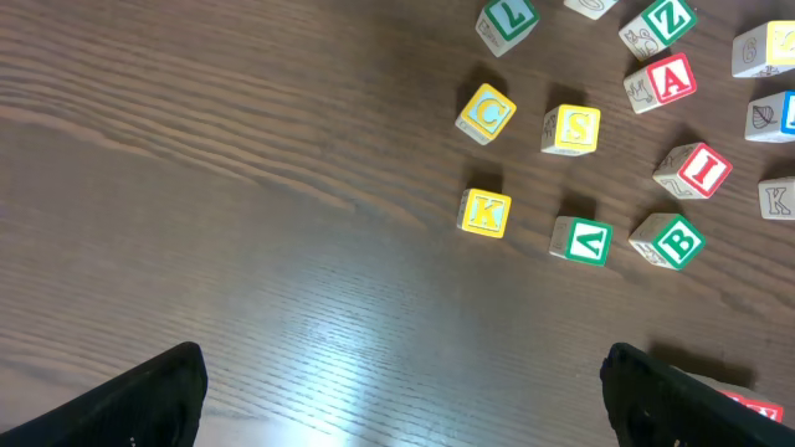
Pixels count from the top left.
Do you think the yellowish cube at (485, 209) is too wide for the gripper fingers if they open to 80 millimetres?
No
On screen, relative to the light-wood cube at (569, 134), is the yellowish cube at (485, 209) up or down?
Down
